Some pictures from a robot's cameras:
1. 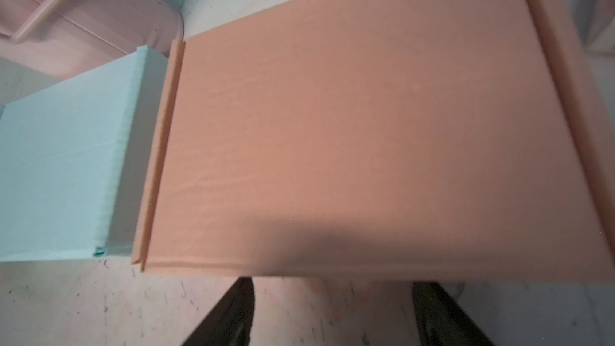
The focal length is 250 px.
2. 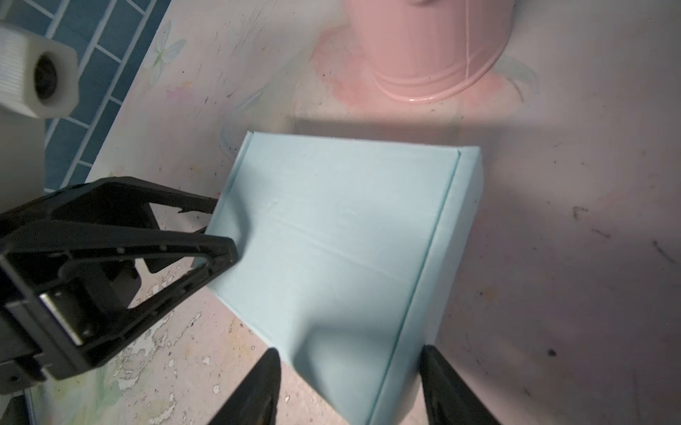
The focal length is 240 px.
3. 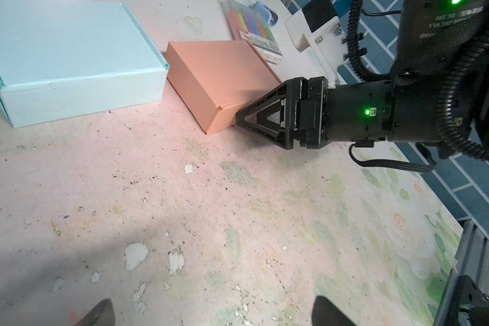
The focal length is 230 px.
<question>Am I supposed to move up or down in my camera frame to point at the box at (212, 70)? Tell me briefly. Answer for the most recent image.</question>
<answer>Should be up.</answer>
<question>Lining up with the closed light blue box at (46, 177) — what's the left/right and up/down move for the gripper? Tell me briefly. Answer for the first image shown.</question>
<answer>Shift it 159 mm to the left and 10 mm up.</answer>
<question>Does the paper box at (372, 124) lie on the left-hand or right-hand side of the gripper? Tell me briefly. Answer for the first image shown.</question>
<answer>Easy: right.</answer>
